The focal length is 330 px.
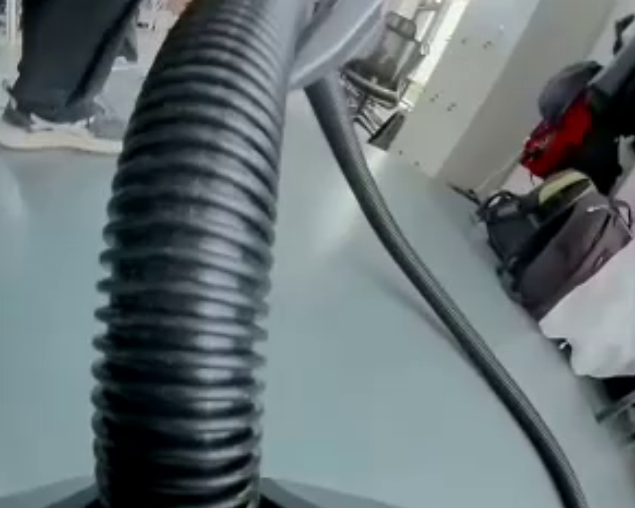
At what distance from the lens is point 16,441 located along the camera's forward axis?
0.167 meters

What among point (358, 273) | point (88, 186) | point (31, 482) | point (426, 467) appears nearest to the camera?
point (31, 482)

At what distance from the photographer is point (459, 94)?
7.193 ft

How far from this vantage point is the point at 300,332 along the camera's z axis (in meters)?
0.459

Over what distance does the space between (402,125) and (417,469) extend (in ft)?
9.763

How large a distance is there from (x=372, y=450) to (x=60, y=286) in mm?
434

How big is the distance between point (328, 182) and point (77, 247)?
720mm

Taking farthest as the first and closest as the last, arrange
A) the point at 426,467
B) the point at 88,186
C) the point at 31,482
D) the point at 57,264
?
the point at 88,186 > the point at 426,467 > the point at 57,264 > the point at 31,482

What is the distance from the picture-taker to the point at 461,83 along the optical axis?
218.9 cm

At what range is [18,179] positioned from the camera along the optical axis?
1.325ft

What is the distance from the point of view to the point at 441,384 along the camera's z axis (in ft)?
1.744

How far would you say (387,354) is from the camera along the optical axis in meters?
0.518

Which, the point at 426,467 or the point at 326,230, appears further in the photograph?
the point at 326,230

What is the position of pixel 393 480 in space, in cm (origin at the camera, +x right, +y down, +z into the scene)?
(11.0, 26.1, 35.1)

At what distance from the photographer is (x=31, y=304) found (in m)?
0.268

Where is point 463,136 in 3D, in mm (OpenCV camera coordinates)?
(906, -715, 2076)

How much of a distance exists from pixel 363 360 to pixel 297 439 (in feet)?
0.587

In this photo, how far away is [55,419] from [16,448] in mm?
46

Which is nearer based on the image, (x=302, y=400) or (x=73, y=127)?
(x=302, y=400)

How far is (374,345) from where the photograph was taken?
0.518 metres

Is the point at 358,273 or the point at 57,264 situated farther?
the point at 358,273

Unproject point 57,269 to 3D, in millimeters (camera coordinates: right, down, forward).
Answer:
(-316, 7, 321)

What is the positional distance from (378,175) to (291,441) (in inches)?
43.92
